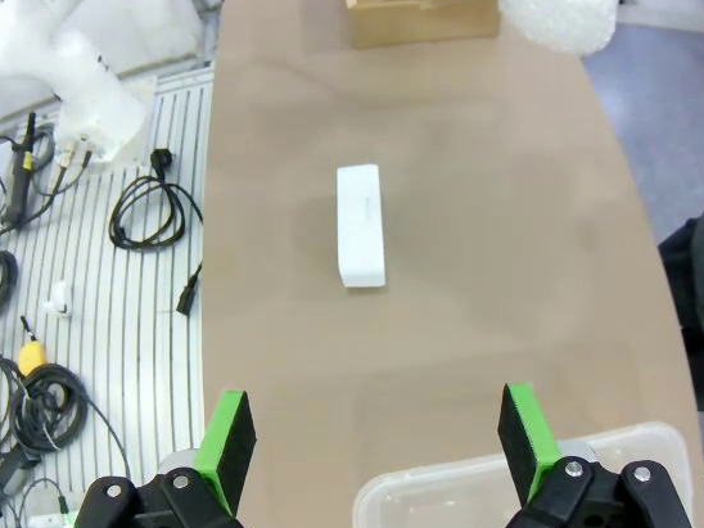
Relative to the camera, the spot at pixel (596, 420) sits at a depth of 465 millimetres.
Measured from the camera, the spot at pixel (601, 215) is 555 millimetres away.
The spot at pixel (380, 85) sits 664 millimetres from the camera.
Between the spot at pixel (192, 361) and the spot at pixel (393, 271), the one lying at greater depth is the spot at pixel (192, 361).
In camera coordinates, the spot at pixel (99, 107) has a depth of 738 millimetres.
From the lens, the spot at pixel (650, 375) is about 474 millimetres away.
